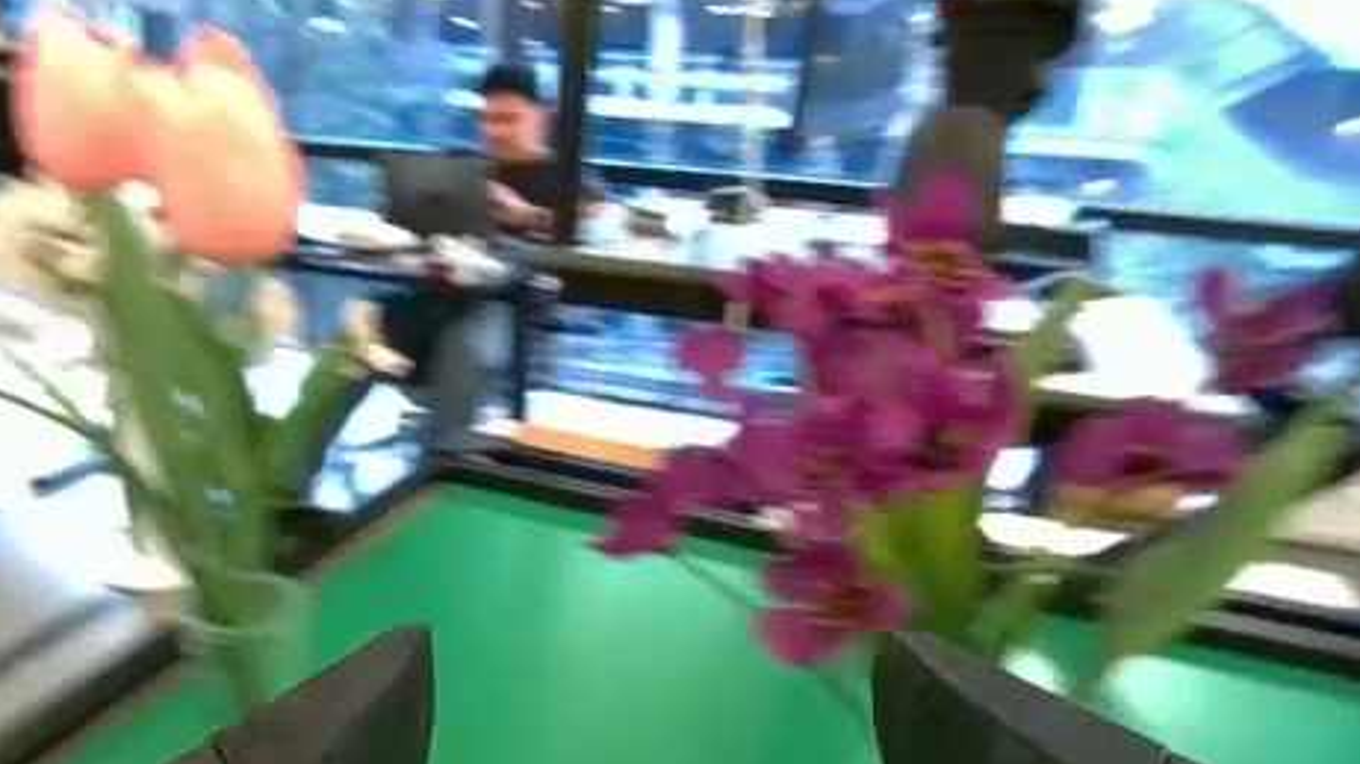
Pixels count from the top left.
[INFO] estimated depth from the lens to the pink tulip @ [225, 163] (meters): 0.217
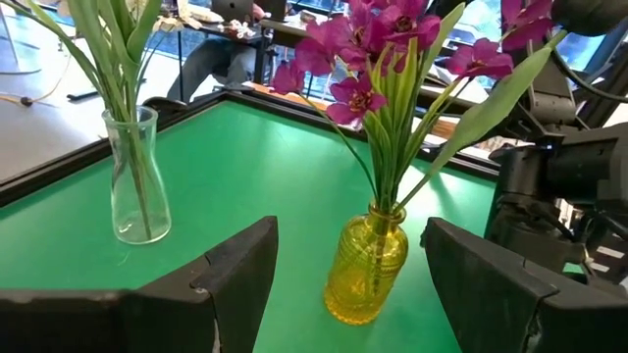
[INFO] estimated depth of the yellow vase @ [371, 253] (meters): 0.268
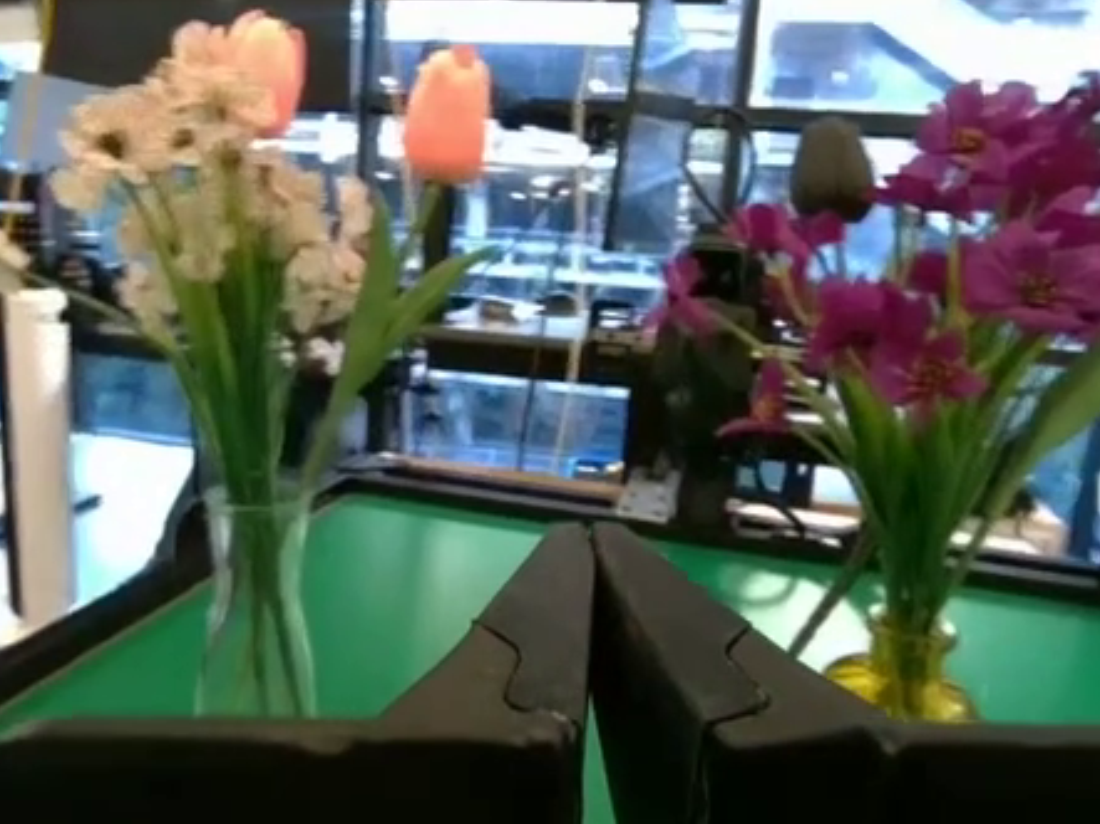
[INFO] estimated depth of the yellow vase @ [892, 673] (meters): 0.309
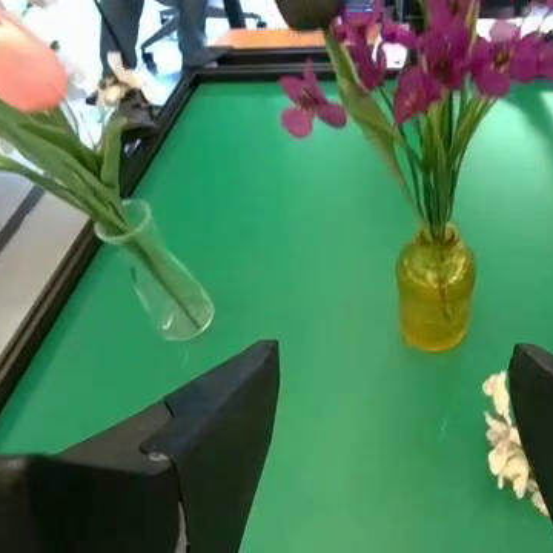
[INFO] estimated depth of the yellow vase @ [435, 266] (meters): 0.372
